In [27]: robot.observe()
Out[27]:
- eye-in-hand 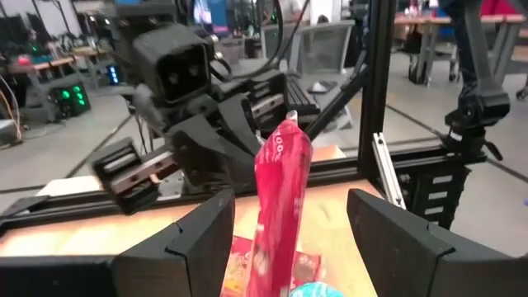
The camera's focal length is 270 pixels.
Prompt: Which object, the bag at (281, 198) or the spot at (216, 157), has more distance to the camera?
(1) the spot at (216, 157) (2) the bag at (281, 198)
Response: 1

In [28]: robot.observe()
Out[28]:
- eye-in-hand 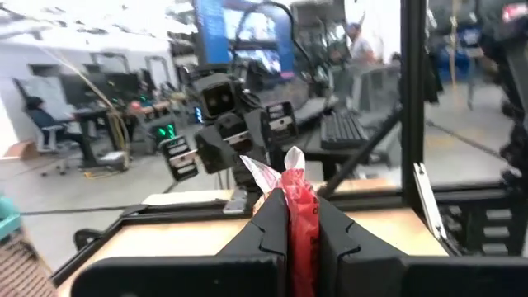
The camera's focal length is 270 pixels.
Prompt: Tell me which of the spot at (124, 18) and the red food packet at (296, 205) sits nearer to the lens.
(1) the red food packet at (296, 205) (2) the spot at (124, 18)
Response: 1

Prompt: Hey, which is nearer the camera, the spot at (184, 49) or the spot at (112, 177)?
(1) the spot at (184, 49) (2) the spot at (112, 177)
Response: 2

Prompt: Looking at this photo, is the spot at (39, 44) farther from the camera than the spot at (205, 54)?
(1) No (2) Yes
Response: 2

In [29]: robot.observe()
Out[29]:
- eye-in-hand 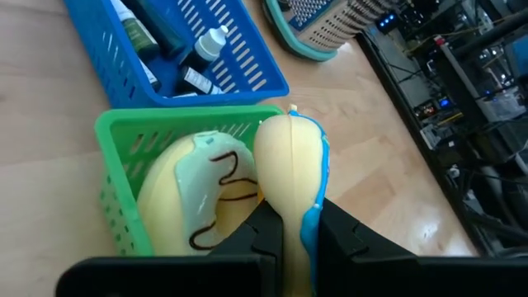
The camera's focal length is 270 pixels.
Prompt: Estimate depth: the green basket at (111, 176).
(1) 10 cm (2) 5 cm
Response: 1

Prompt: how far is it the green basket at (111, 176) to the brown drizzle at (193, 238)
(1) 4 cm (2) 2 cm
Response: 1

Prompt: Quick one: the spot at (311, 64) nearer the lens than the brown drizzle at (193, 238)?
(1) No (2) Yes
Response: 1

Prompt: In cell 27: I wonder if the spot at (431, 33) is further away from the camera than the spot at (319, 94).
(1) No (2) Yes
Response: 2

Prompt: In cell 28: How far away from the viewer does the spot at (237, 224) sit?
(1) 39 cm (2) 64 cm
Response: 2

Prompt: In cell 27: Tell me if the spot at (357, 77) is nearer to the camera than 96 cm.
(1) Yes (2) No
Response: 1

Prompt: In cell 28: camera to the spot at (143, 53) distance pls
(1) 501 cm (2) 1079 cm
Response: 1

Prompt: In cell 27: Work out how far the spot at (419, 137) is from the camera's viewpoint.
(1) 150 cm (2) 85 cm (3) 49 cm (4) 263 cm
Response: 4

